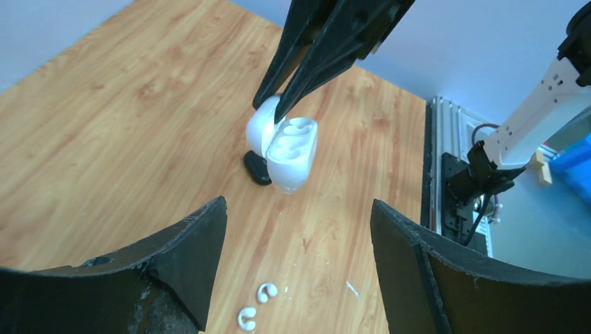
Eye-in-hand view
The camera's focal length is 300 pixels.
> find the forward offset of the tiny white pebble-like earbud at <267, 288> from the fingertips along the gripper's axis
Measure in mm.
About 53 mm along the axis.
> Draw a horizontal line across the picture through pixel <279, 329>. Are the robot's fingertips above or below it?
The robot's fingertips appear above pixel <279, 329> in the picture.
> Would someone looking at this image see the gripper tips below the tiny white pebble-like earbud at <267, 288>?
No.
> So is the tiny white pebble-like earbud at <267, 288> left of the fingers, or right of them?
For the tiny white pebble-like earbud at <267, 288>, it's left.
